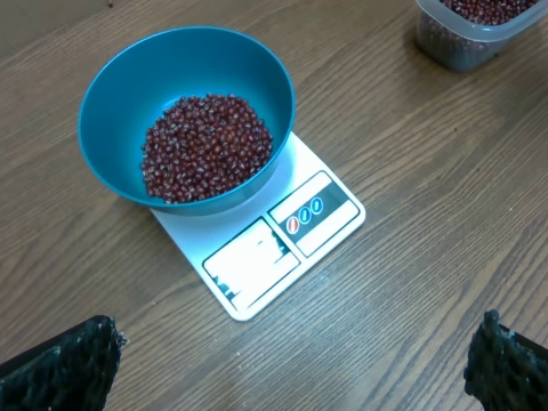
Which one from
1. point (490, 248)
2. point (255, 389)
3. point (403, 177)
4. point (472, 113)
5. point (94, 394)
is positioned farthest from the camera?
point (472, 113)

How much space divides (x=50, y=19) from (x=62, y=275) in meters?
0.334

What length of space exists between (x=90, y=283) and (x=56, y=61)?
0.942ft

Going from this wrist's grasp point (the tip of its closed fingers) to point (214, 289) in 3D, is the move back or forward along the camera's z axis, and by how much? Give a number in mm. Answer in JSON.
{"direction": "forward", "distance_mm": 223}

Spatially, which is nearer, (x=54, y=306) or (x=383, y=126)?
(x=54, y=306)

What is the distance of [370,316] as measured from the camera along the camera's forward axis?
1.033 feet

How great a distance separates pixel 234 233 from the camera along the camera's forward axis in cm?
33.3

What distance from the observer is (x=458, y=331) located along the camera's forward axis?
304 millimetres

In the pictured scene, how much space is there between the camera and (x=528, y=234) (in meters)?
0.331

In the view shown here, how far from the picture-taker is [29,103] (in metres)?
0.439

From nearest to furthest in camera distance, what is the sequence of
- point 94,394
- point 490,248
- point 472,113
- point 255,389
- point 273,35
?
point 94,394, point 255,389, point 490,248, point 472,113, point 273,35

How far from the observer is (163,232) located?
0.363m

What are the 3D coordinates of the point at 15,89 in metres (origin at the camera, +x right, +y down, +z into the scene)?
(-0.300, -0.135, 0.450)

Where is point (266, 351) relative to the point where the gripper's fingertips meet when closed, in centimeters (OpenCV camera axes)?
(-1.1, 8.8, 21.7)

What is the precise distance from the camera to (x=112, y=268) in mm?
352

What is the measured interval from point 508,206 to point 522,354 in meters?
0.326

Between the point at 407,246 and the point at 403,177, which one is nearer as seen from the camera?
the point at 407,246

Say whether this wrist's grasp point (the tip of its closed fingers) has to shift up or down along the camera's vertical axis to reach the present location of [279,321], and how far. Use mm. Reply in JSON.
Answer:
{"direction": "down", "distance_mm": 66}

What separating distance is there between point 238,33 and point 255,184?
0.136m

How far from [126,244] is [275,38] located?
294mm

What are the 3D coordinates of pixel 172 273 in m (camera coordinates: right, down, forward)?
(-0.092, 0.062, 0.346)

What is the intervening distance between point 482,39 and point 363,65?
12.7cm

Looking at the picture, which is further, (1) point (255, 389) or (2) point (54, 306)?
(2) point (54, 306)

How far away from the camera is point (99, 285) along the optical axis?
1.137ft

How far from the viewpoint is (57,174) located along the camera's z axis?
15.68 inches

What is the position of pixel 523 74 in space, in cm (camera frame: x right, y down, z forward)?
(28.6, -15.0, 40.3)

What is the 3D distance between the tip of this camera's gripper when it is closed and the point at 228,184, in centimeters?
23.1
